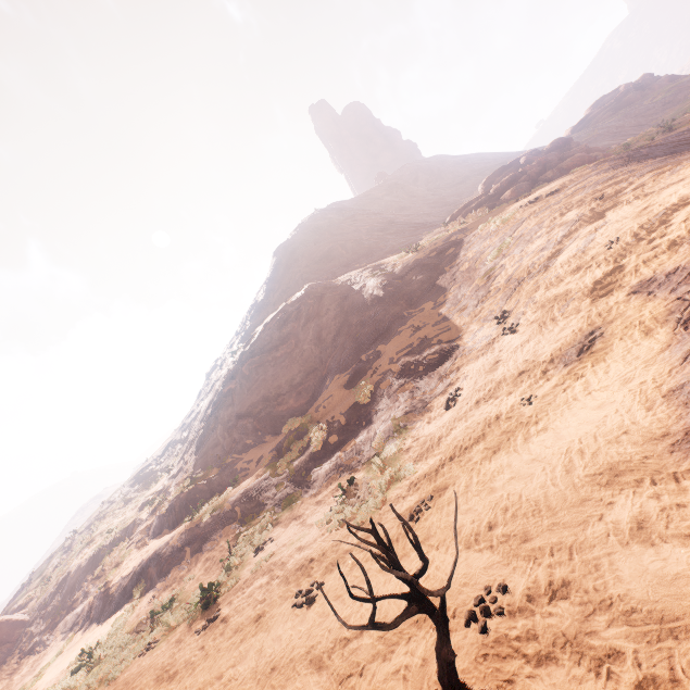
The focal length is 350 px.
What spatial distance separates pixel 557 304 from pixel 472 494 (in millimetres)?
5963

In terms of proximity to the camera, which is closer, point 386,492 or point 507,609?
point 507,609

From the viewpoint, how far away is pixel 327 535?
9.22 m

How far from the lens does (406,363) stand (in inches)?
541

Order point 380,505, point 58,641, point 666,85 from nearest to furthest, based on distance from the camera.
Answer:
point 380,505
point 58,641
point 666,85

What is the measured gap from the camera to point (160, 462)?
3704 cm

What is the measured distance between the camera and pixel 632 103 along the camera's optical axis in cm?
4719

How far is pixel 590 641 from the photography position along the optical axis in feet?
10.0

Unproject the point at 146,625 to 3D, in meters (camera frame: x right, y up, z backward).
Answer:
(-6.96, -9.81, -12.14)

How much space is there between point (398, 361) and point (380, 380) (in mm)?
1070

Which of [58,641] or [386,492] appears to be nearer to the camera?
[386,492]

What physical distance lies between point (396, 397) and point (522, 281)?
589 centimetres

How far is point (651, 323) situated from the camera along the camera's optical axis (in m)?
6.30

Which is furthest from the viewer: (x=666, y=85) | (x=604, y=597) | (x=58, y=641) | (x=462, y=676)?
(x=666, y=85)

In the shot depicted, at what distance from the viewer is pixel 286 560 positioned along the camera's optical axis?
953 cm

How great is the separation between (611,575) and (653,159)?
16.1 meters

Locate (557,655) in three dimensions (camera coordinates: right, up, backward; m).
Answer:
(1.91, -2.79, -3.12)

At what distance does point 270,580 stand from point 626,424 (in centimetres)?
874

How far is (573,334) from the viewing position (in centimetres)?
795

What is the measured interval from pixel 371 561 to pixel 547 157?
98.9 ft

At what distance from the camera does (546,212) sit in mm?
13899

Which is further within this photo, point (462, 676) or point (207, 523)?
point (207, 523)

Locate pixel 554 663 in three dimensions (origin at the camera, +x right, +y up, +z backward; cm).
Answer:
(187, -284, -310)
